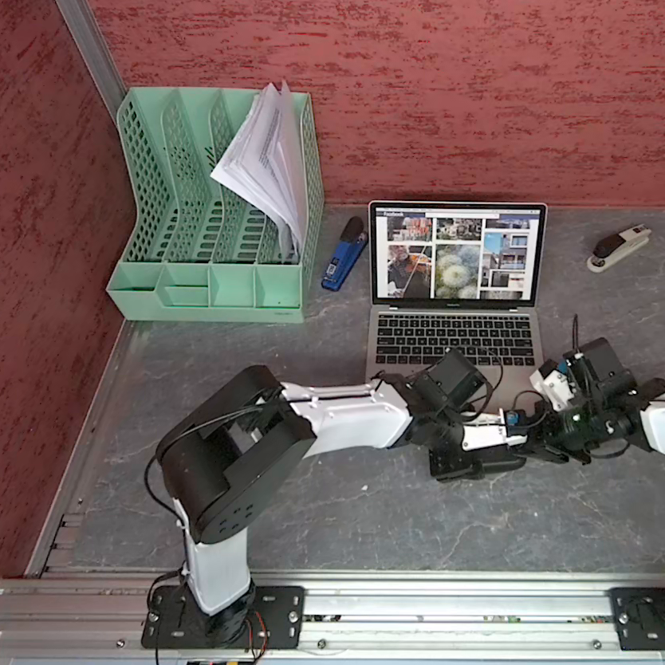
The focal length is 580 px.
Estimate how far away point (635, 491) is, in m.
0.869
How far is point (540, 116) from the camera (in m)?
1.089
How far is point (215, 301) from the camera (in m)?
1.034
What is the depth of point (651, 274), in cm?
113.4
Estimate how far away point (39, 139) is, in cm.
85.3
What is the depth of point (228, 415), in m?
0.502
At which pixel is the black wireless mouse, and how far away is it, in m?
(446, 463), 0.804 m
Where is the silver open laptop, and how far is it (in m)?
(446, 277), 1.037 m
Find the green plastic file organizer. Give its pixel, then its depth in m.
(207, 262), 1.024 m
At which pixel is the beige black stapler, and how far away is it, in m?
(607, 250), 1.106 m
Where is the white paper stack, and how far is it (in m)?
(265, 159), 0.894 m
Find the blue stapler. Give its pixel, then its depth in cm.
(352, 240), 113.1 cm
